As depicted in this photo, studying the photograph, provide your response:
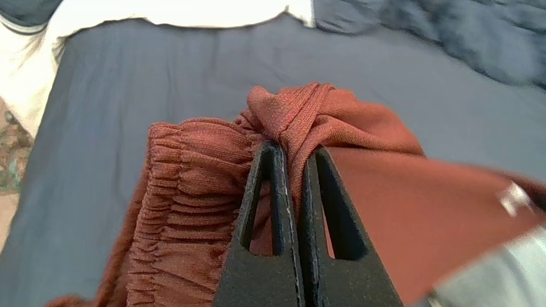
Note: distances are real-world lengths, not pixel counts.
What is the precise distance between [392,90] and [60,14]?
2.191ft

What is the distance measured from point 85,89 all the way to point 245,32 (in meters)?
0.321

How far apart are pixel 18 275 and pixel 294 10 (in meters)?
0.662

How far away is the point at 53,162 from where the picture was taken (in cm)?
45.6

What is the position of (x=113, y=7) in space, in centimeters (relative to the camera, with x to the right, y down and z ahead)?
(-28.0, -25.6, 60.5)

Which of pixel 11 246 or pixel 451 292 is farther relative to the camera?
pixel 451 292

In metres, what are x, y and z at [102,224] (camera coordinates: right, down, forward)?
(-0.218, 0.091, 0.438)

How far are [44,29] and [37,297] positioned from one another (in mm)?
505

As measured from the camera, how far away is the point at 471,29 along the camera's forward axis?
2.964ft

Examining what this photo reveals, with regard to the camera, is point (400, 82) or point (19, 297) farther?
point (400, 82)

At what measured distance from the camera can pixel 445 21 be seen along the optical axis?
0.892m

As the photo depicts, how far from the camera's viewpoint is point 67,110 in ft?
1.624

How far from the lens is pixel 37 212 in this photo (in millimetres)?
426

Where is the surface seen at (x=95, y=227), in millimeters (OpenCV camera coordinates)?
(-225, 94, 433)

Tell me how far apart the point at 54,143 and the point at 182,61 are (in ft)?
0.819

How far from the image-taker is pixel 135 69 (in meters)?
0.568

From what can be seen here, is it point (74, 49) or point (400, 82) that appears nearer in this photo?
point (74, 49)

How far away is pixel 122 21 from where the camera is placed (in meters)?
0.607

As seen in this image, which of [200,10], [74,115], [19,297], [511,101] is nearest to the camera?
[19,297]

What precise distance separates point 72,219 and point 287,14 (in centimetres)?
57.8

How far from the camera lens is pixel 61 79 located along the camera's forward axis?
21.24 inches

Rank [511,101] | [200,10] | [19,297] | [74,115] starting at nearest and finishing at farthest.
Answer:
[19,297]
[74,115]
[200,10]
[511,101]

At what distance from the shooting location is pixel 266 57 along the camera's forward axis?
2.249ft
